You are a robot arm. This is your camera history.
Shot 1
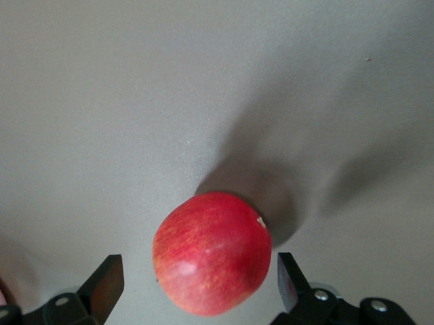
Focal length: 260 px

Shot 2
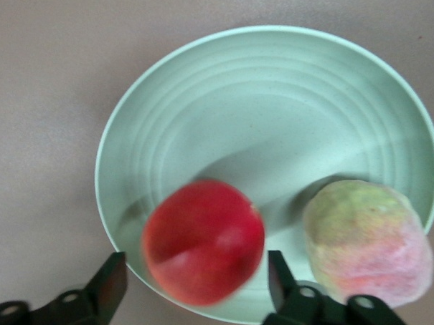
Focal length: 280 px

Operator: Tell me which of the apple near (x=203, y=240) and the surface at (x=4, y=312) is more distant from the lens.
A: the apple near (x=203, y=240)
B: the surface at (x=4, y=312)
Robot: A
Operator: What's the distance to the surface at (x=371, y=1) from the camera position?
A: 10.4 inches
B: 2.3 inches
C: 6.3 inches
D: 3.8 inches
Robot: C
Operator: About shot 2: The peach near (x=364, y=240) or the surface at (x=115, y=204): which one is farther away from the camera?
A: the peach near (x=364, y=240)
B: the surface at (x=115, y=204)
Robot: B
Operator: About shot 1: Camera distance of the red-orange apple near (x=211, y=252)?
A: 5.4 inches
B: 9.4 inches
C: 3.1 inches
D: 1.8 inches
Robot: A
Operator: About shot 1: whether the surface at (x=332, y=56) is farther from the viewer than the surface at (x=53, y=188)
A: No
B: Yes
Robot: A
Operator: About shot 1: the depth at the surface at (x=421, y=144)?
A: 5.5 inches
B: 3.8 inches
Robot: A
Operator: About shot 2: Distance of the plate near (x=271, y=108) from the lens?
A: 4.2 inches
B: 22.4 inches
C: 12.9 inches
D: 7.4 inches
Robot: D
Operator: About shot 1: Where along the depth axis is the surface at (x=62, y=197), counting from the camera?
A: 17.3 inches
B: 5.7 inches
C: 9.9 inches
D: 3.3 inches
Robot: C
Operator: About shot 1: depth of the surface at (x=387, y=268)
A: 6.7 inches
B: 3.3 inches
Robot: A
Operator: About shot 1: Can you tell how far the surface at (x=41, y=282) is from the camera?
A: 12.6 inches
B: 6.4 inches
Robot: A
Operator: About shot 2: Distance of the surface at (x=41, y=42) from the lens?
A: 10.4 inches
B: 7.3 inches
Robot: B
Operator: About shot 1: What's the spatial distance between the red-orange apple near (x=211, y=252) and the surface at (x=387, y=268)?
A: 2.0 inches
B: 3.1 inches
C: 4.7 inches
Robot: C
